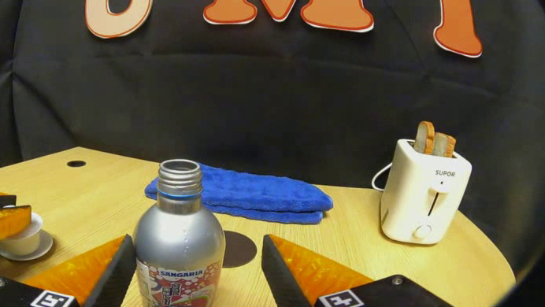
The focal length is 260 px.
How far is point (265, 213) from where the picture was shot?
426 millimetres

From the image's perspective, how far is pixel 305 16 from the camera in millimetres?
402

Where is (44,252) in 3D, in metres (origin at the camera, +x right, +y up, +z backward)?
(-0.251, -0.148, -0.183)

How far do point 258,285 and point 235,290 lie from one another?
2.7cm

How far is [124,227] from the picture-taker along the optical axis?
0.30 meters

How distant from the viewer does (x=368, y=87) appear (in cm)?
45.3

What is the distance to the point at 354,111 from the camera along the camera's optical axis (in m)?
0.48

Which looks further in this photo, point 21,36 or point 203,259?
point 21,36

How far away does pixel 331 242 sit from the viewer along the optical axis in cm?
35.3

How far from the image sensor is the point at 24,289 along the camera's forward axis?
0.05 meters

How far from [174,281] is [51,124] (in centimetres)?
71.0

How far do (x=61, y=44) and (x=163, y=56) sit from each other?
324mm

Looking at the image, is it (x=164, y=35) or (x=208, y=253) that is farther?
(x=164, y=35)

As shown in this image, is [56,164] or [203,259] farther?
[56,164]

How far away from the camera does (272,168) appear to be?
0.55 meters

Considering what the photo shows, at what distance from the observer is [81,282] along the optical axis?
0.07 meters

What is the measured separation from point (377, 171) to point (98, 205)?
0.56 meters

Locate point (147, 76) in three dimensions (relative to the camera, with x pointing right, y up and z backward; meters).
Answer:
(-0.275, 0.198, -0.491)

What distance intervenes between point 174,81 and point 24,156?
1.931ft

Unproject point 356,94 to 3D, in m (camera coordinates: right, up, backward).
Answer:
(0.170, 0.124, -0.463)

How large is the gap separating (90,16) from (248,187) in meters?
0.62
